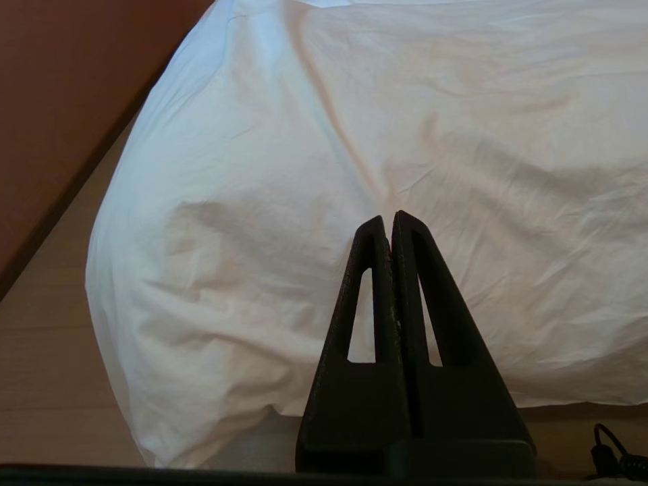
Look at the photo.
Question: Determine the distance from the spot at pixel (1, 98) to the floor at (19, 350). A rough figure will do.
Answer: 63 cm

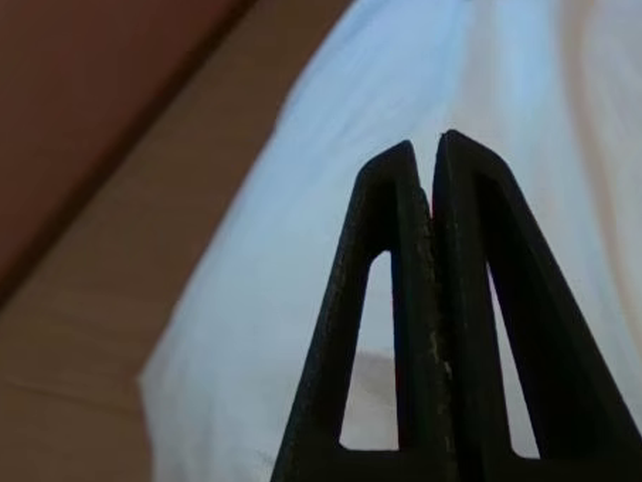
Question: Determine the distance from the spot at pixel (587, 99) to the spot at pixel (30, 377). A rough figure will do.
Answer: 95 cm

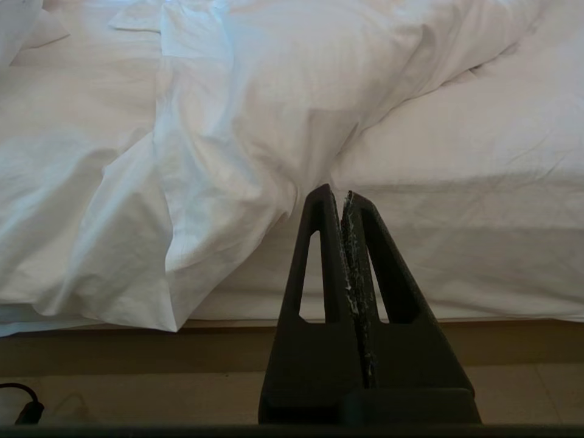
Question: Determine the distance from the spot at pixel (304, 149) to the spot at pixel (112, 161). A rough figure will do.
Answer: 18 cm

